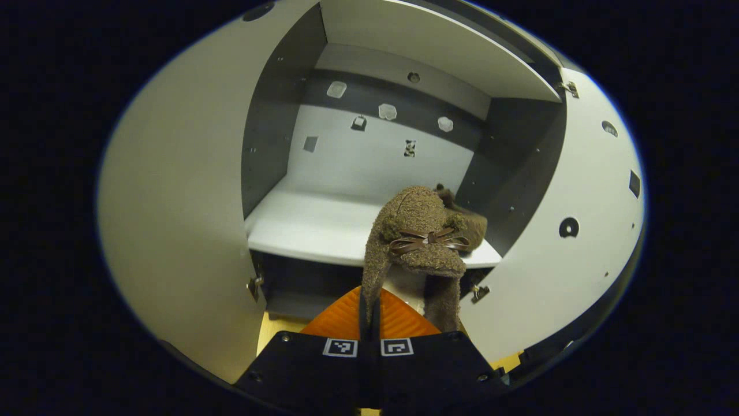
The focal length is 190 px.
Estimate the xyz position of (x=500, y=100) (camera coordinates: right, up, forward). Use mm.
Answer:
(361, 347, 321)

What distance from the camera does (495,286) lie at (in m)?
0.308

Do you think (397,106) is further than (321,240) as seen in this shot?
Yes

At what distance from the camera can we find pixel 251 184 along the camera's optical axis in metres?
0.248

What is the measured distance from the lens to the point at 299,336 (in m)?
0.063

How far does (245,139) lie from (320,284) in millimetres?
367

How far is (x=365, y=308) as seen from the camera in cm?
10.4

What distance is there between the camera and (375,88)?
1.083 ft

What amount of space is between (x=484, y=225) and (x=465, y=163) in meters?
0.269

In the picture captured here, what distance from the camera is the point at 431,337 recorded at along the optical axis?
64 mm

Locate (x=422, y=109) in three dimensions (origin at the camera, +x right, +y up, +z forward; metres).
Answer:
(0.126, 0.280, 0.373)

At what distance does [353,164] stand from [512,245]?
1.417 ft

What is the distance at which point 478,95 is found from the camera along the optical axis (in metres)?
0.347

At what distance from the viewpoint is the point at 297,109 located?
0.326 metres

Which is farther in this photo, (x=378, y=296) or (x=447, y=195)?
(x=447, y=195)

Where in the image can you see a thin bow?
(417,242)

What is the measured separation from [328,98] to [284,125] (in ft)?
0.401

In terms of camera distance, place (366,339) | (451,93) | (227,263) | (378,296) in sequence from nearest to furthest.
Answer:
(366,339) < (378,296) < (227,263) < (451,93)
